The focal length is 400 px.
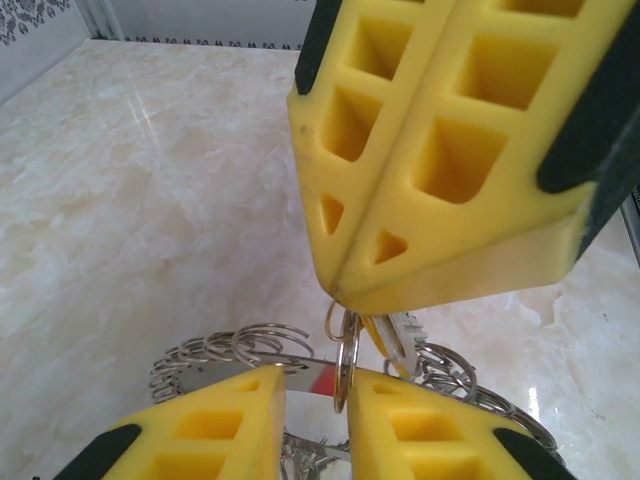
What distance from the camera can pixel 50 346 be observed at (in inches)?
11.03

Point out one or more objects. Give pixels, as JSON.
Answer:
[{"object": "keyring", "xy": [343, 376]}, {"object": "key", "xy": [384, 341]}]

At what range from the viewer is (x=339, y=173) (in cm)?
6.5

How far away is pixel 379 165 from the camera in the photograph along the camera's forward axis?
0.060 m

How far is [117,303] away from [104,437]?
267mm

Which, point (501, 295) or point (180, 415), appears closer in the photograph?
point (180, 415)

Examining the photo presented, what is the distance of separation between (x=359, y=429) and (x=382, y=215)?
0.134 ft

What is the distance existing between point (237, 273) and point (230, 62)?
36.2 cm

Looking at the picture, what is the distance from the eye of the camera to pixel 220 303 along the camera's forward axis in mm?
294

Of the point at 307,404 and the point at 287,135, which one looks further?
the point at 287,135

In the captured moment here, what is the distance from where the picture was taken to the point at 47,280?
319 mm

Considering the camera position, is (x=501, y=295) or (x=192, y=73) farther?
(x=192, y=73)

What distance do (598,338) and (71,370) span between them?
1.169 feet

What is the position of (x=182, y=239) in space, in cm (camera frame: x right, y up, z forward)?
(-11.2, 0.3, 33.8)

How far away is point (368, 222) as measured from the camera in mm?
61

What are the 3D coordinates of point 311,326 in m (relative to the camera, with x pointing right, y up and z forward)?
(-0.001, -0.059, 0.278)

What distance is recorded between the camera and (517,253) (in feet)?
0.167

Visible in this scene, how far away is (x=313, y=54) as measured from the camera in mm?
69
